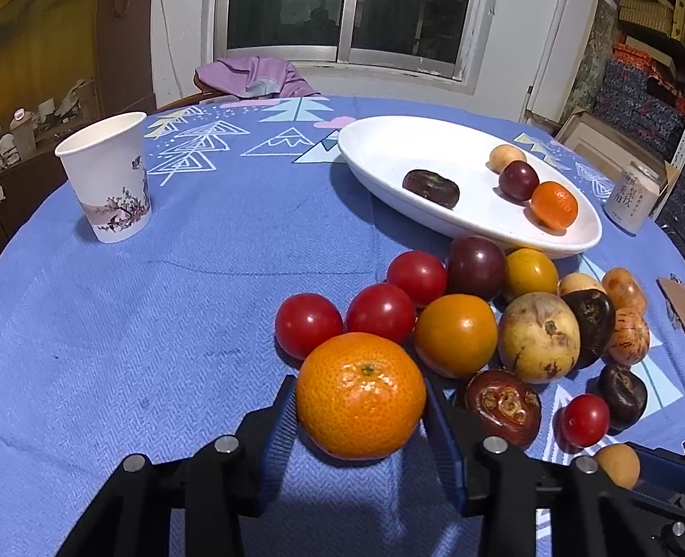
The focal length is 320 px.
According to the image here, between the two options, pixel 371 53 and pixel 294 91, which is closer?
pixel 294 91

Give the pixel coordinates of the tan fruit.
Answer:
(617,463)

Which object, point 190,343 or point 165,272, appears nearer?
point 190,343

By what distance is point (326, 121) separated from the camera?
0.399m

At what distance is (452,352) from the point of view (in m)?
0.124

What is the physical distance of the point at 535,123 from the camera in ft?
4.077

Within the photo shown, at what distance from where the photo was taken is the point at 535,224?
0.244m

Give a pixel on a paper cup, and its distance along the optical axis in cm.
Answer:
(107, 191), 16.9 cm

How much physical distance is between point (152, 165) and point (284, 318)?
0.285m

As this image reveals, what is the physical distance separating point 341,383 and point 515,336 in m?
0.087

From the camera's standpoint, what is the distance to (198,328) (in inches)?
5.96

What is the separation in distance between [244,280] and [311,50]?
1388mm

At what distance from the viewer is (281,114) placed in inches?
16.24

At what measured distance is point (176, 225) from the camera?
0.214 meters

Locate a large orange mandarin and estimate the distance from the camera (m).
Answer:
[361, 394], 0.094 m

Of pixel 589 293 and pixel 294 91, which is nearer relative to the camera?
pixel 589 293

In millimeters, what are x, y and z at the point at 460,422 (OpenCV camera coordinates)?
(35, 43, 84)

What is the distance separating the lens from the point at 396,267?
16.3 centimetres

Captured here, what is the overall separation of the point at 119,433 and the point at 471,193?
31.2 cm

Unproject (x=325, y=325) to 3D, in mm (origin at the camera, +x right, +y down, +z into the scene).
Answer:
(-7, 19, 132)
